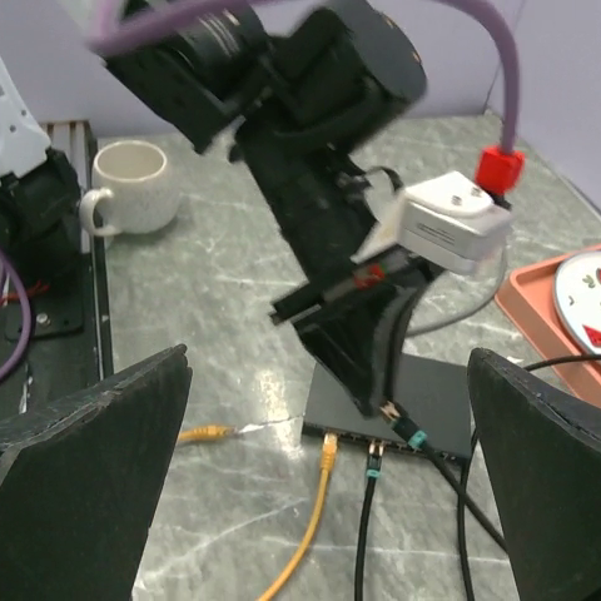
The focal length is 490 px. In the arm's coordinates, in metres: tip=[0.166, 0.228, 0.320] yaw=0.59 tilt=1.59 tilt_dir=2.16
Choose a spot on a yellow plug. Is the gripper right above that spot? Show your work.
Yellow plug: at (210, 432)
Where the gripper would land: (287, 580)
Error right in the picture ≈ -0.079 m
Error up in the picture ≈ 0.114 m
Picture right, in the arm's axes = (cos(yaw), sin(yaw)) = (cos(0.59), sin(0.59)) = (0.831, 0.556)
Picture up, in the arm's axes = (-sin(yaw), cos(yaw)) = (-0.556, 0.831)
Move = error right × picture right + error up × picture up = -0.079 × (0.831, 0.556) + 0.114 × (-0.556, 0.831) = (-0.129, 0.051) m
Target = tip + move = (0.166, 0.228) + (-0.129, 0.051) = (0.037, 0.279) m
Length of the move = √((-0.129)² + 0.051²) = 0.139 m
Lined up (within 0.02 m)? 0.139 ≥ 0.02, so no
